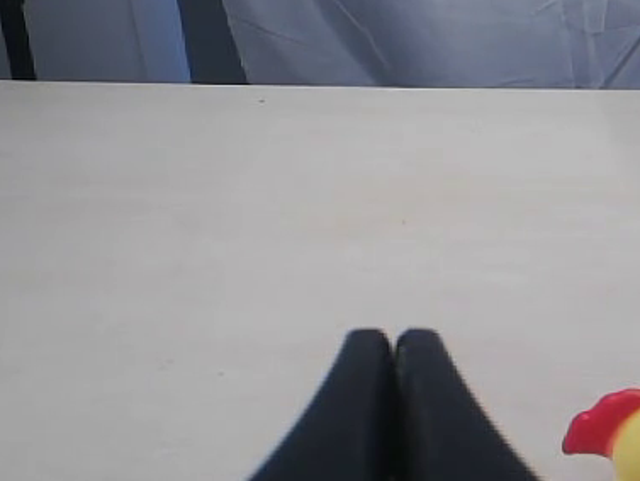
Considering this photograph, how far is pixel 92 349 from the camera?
1.447ft

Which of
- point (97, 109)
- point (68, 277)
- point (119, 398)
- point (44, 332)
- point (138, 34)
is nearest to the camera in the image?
point (119, 398)

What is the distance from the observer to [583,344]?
1.351 ft

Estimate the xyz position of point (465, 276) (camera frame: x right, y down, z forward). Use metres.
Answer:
(0.082, 0.020, 0.465)

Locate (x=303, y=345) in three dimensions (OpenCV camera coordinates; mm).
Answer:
(-8, 52, 428)

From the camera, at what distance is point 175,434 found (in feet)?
1.271

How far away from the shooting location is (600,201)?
0.520 meters

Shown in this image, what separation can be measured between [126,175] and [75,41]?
569mm

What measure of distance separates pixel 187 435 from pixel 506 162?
29.8 centimetres

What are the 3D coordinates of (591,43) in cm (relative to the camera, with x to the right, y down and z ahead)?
(26.7, -19.3, 79.3)

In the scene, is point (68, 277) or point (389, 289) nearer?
point (389, 289)

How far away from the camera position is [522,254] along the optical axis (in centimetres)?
47.9

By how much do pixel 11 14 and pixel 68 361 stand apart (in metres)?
0.484

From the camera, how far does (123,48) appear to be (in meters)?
1.109

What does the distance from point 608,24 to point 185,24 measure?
21.01 inches

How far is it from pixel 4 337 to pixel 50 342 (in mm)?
26

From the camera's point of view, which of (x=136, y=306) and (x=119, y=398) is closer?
(x=119, y=398)

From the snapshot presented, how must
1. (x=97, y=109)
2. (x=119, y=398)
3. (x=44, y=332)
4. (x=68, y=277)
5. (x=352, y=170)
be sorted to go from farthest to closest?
(x=97, y=109) → (x=352, y=170) → (x=68, y=277) → (x=44, y=332) → (x=119, y=398)

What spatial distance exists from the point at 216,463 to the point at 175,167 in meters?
0.278

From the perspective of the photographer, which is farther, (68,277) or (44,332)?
(68,277)

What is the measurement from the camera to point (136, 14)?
107.6cm

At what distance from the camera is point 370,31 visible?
2.910ft

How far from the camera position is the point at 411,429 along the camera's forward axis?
9.1 centimetres
